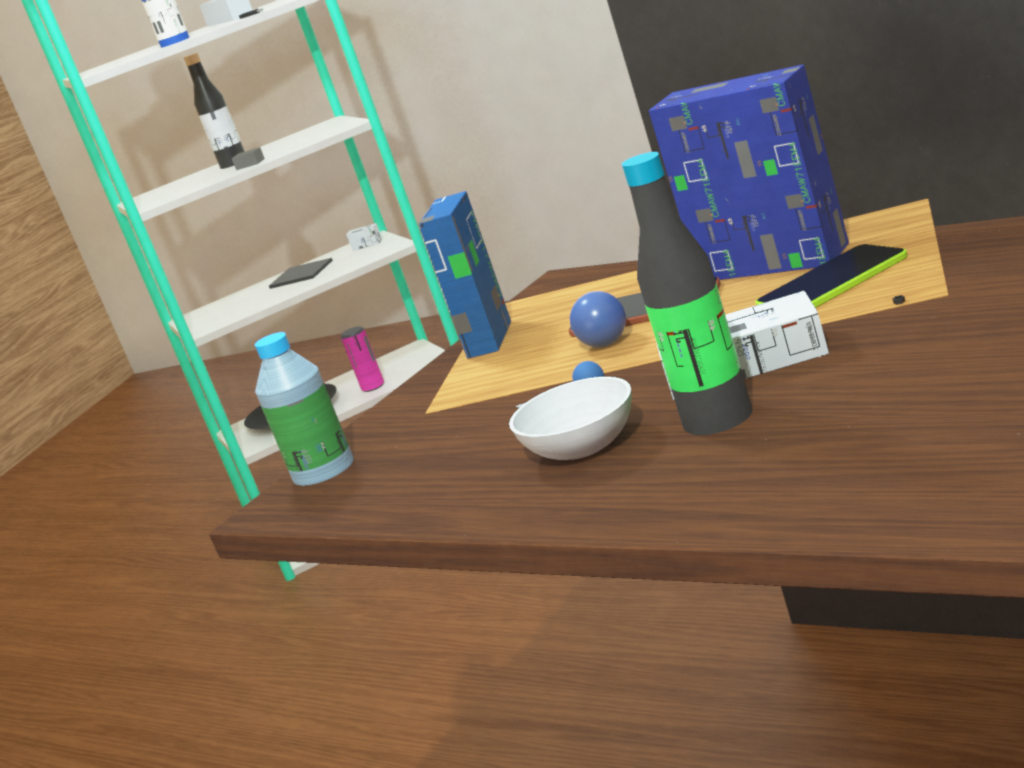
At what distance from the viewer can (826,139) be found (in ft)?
6.041

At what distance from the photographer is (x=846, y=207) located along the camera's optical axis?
1.870 m

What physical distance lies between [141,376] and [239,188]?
2.720 feet

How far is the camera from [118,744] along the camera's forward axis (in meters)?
2.599

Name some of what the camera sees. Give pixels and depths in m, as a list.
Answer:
- ball [597,319]: 1.420 m
- box [752,173]: 1.451 m

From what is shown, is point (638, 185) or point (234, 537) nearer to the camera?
point (638, 185)

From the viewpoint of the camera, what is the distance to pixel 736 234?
1.492 metres

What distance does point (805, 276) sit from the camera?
4.684 feet

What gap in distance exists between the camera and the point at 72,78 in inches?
103.90

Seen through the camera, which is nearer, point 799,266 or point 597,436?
point 597,436

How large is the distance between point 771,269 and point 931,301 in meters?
0.233

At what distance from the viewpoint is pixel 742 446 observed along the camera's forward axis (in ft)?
3.744

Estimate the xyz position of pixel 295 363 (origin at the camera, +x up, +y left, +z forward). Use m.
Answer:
(0.019, 0.202, 1.344)

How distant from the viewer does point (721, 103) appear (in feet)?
4.699

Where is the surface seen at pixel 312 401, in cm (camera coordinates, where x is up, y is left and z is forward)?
(-1.6, 18.7, 134.5)

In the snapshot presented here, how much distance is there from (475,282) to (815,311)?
41.3cm

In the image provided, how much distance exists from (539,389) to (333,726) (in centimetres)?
120.8

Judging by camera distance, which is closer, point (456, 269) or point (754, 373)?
point (754, 373)
